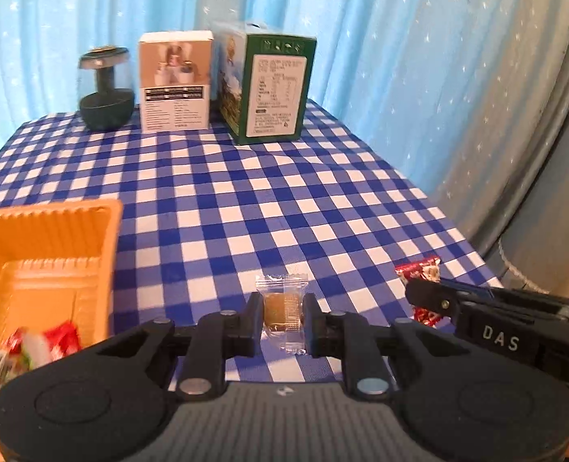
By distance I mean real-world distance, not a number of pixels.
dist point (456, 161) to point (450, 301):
1141 mm
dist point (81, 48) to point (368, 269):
917 mm
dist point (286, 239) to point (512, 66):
1091 mm
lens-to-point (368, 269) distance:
362 mm
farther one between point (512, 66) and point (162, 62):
Point (512, 66)
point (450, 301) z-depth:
158 mm
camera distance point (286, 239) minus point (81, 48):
-217 mm
